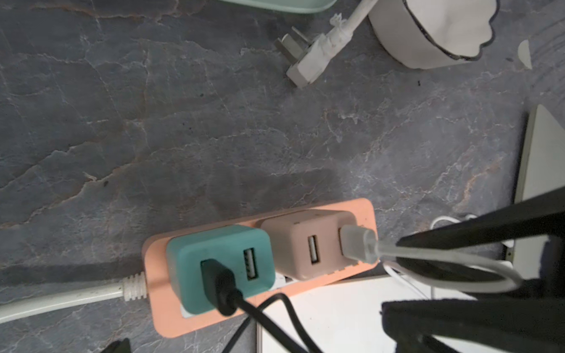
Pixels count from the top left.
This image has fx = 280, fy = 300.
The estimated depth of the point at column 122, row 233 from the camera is 158 millimeters.
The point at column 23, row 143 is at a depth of 141 millimeters.
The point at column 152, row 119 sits 174 millimeters from the camera.
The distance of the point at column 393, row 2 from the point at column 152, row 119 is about 204 millimeters.
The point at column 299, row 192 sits 220 millimeters from the camera.
